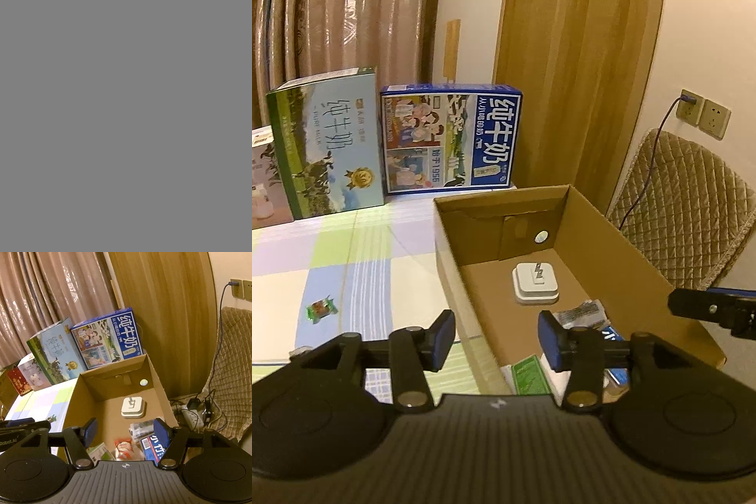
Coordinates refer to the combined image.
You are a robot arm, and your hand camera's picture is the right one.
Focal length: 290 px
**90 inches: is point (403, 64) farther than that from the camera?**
no

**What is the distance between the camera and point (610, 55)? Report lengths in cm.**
62.6 centimetres

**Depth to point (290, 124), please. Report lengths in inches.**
14.3 inches

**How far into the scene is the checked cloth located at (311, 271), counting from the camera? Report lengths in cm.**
40.3 centimetres

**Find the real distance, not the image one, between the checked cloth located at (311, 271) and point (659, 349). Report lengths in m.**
0.488 metres

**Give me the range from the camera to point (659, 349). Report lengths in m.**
0.083 metres

